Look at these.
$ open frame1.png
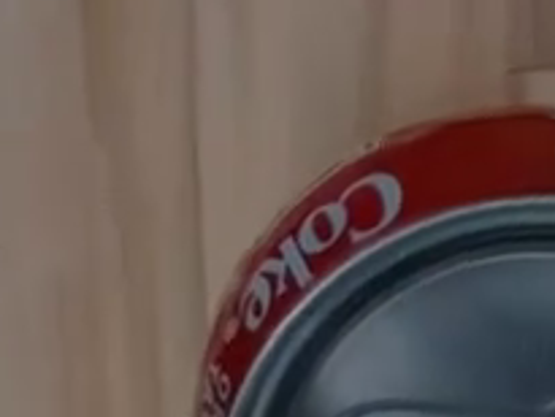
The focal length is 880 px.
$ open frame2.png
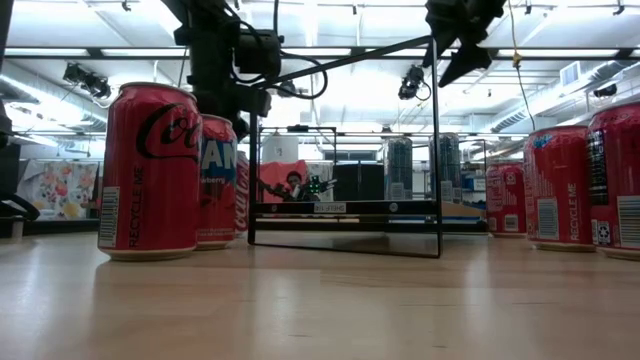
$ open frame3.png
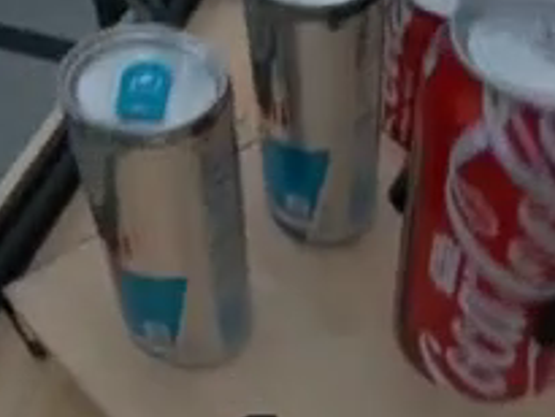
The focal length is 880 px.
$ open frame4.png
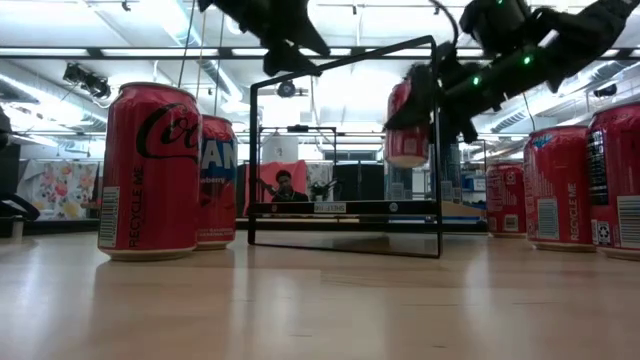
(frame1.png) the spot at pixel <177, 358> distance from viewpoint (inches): 8.1
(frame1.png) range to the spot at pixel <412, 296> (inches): 3.0
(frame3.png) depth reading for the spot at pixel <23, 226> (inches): 18.3
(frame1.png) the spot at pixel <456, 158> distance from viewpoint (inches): 3.2
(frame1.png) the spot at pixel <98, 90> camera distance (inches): 8.0
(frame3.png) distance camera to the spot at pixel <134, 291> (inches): 13.2
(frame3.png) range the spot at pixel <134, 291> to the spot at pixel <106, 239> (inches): 0.9
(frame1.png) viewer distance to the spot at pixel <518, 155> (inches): 3.1
